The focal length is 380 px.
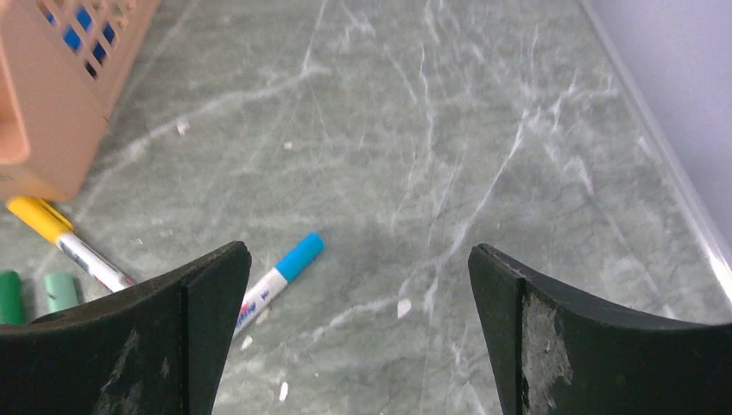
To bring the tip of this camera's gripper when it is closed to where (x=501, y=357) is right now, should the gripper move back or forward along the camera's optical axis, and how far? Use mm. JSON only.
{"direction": "back", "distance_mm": 36}

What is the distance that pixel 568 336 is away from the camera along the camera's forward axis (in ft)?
0.243

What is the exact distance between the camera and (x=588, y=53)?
0.329 m

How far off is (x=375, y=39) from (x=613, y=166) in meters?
0.212

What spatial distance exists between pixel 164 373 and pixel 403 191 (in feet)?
0.590

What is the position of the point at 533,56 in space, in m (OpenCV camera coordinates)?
(0.139, -0.129, 0.322)

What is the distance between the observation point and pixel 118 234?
8.72 inches

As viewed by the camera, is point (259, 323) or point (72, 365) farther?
point (259, 323)

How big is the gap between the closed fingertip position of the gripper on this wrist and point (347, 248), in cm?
7.8

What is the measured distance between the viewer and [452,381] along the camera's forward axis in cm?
19.3

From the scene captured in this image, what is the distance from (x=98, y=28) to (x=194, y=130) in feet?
0.309

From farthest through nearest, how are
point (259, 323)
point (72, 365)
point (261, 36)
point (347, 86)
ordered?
point (261, 36), point (347, 86), point (259, 323), point (72, 365)

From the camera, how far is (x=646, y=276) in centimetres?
22.9

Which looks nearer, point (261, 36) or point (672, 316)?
point (672, 316)

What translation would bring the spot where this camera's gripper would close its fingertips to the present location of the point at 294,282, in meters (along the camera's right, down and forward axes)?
(-0.039, 0.025, 0.065)

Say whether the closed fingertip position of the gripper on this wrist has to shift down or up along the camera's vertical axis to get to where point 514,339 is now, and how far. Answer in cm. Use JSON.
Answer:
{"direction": "down", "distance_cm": 1.8}

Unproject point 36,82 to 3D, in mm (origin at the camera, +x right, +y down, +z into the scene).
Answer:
(-182, -67, 201)

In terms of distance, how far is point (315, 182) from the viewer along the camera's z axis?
24.7 centimetres

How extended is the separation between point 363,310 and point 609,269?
0.506 ft

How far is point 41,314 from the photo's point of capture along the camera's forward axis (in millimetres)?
197

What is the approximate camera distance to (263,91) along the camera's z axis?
0.931 feet

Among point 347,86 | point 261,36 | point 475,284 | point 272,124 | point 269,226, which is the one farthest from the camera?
point 261,36

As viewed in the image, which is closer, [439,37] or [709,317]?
[709,317]

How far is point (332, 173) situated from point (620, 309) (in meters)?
0.195

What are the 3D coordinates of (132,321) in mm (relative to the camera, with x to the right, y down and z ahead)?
(-52, 25, 80)

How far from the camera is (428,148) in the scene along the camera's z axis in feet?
0.874

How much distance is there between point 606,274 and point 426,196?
119mm
